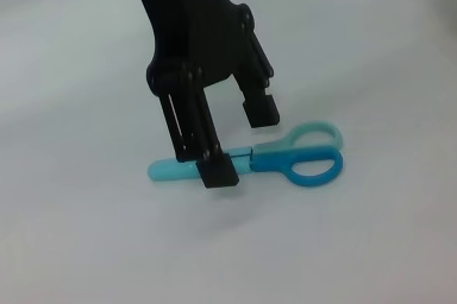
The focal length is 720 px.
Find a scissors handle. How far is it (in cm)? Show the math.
Position in the image: (282, 160)
Endpoints: (254, 170), (342, 164)
Size in the image = √((342 - 254)² + (170 - 164)²) = 88 px
Real size ≈ 5.2 cm
Distance from the camera = focal length · real size / size in the image = 720 · 5.2 / 88 = 42.5 cm
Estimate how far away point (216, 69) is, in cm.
38.4
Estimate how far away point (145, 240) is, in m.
0.413
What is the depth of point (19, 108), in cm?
57.3
